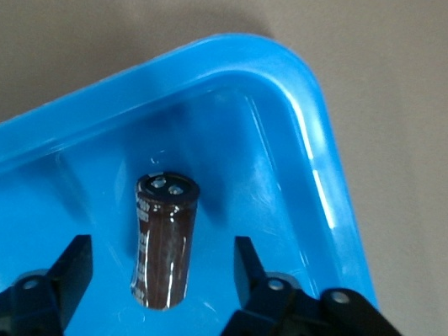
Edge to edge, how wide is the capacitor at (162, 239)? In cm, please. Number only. 2.4
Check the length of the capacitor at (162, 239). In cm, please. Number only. 6.7
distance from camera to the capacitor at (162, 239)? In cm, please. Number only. 14.5
